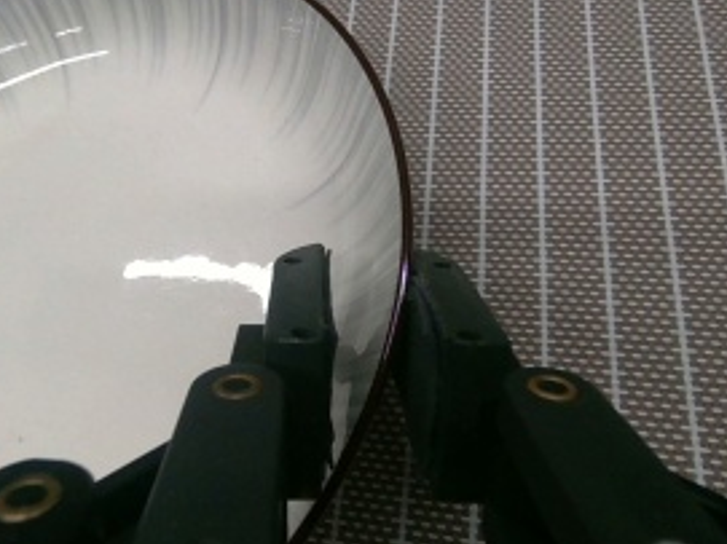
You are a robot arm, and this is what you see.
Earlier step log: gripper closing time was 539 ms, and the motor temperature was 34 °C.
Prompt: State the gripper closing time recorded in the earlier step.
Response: The gripper closing time was 539 ms.

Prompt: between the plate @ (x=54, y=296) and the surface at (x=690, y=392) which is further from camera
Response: plate @ (x=54, y=296)

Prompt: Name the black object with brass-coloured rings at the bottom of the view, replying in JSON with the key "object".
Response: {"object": "gripper"}

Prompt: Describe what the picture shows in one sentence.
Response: Two black gripper fingers are positioned on either side of the dark edge of a shiny whitish dish, which rests on a brownish-grey woven surface with pale stripes.

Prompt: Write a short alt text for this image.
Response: A black gripper straddles the dark rim of a glossy white dish on a woven, striped surface.

